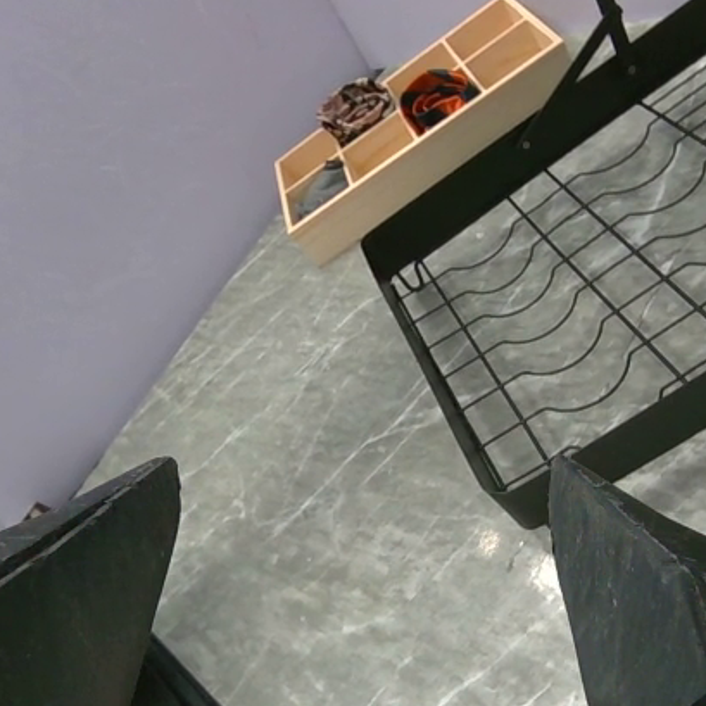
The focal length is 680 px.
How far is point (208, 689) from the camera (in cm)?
49.4
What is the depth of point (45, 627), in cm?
9.3
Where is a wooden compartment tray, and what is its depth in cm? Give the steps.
Location: (506, 50)
Endpoints: (286, 223), (548, 29)
Size in the image = sqrt((548 - 286)^2 + (223 - 29)^2) = 326 px
Physical size: about 30.9 cm
Distance = focal length * physical size / size in the image = 680 * 30.9 / 326 = 64.5 cm
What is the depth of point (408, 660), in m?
0.419
